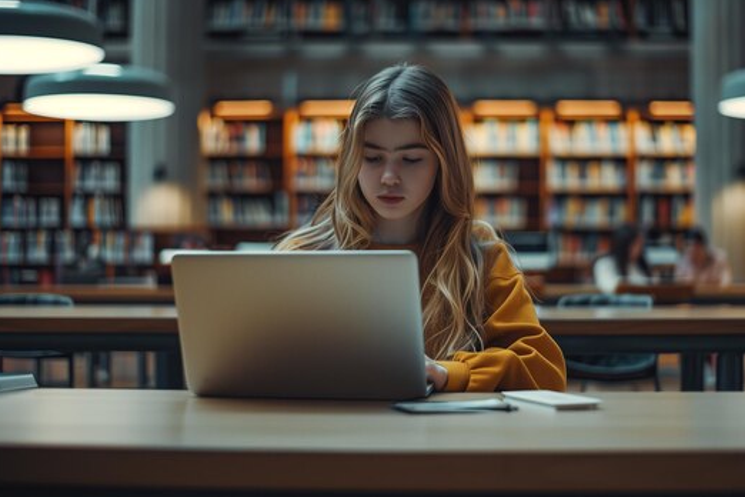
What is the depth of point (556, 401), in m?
1.373
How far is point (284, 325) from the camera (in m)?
1.405
